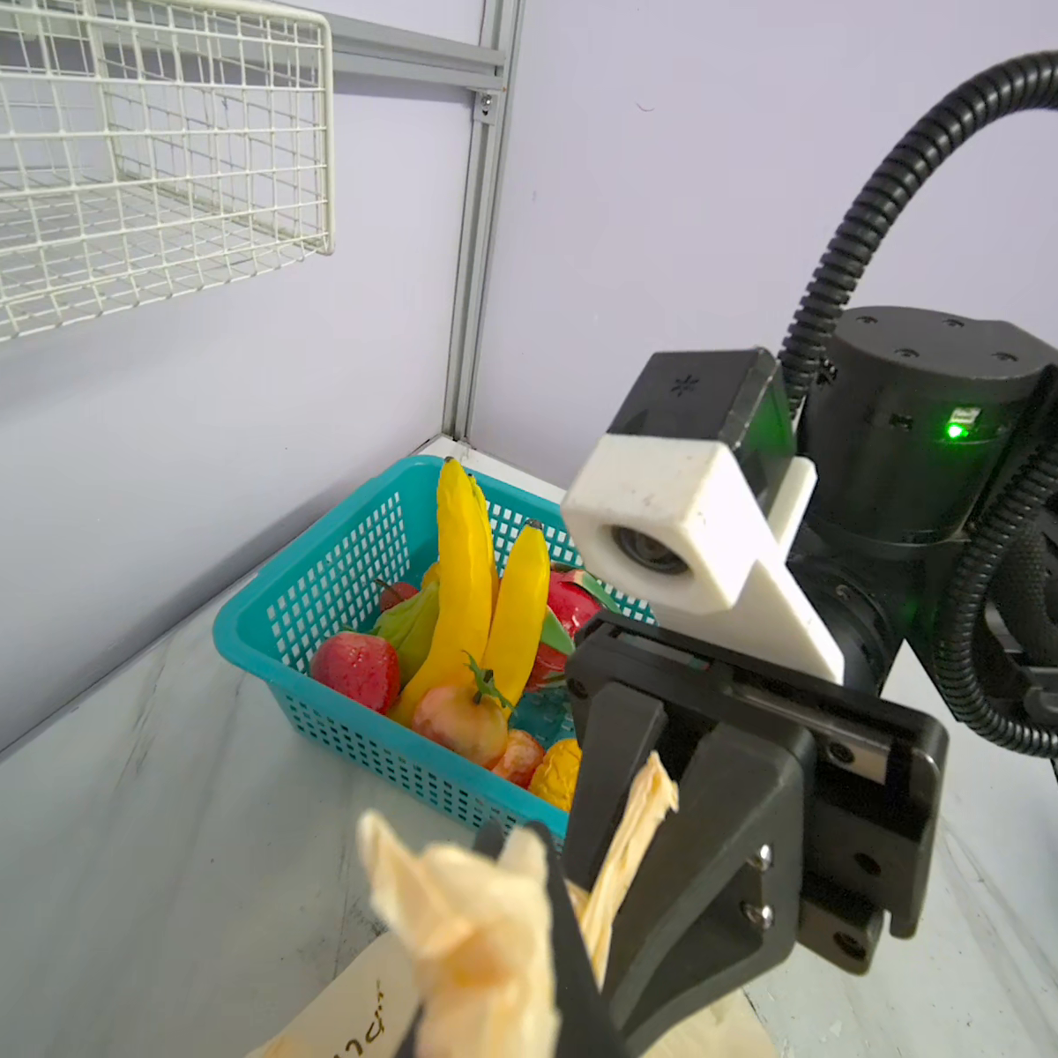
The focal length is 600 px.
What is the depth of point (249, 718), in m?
0.43
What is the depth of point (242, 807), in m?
0.39
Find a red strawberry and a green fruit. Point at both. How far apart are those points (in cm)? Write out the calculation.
Red strawberry: at (352, 663), depth ≈ 38.8 cm
Green fruit: at (405, 626), depth ≈ 44.8 cm
Offset in the image plane ≈ 2.6 cm
Depth offset = 44.8 − 38.8 = 6.0 cm
Total distance = √(offset in the image plane² + depth offset²) = √(2.6² + 6.0²) = 6.5 cm
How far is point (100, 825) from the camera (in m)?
0.37
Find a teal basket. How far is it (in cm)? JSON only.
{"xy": [311, 597], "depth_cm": 43.8}
